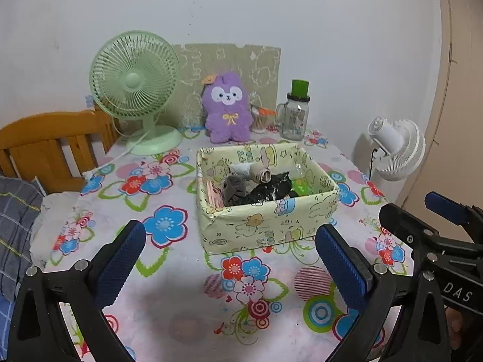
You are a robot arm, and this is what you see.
- If the green lid at (299,86) is dragged toward the purple plush toy at (226,99), which side of the green lid at (299,86) trails, right or left?
= right
- Which would a tape measure from the camera show a smaller reading for, the green desk fan at (135,69) or the purple plush toy at (226,99)?
= the green desk fan
- Suppose the green lid at (299,86) were placed in the green desk fan at (135,69)'s spot. Would it appear smaller in the camera image than it does now?
= no
- If tape were laid horizontally from the left edge of the picture, which would it reach only using more tape, the purple plush toy at (226,99) or the green desk fan at (135,69)?
= the purple plush toy
- If the green desk fan at (135,69) and the green lid at (299,86) traded places in a tray, with the green lid at (299,86) moving to where the green desk fan at (135,69) is, which way in the image would the green lid at (299,86) move, right or left?
= left
